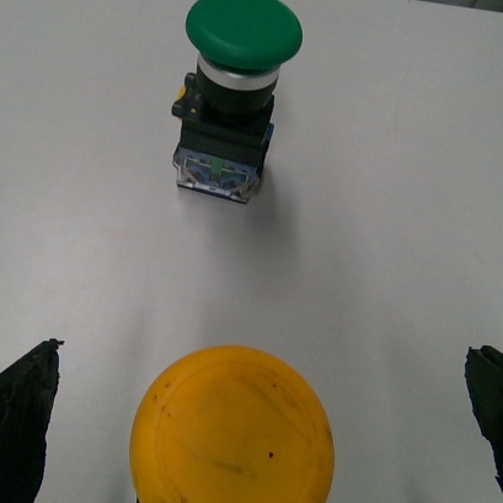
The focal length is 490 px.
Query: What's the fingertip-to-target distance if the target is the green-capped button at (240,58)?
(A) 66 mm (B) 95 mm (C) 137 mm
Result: (B)
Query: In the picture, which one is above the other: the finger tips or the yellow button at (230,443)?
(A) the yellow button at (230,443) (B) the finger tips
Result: (B)
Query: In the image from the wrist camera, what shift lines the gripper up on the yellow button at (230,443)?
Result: Left 5 mm / down 0 mm
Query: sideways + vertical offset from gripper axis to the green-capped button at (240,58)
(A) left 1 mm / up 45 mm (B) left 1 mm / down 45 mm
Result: (A)
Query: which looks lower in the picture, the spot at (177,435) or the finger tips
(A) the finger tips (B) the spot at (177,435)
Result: (B)
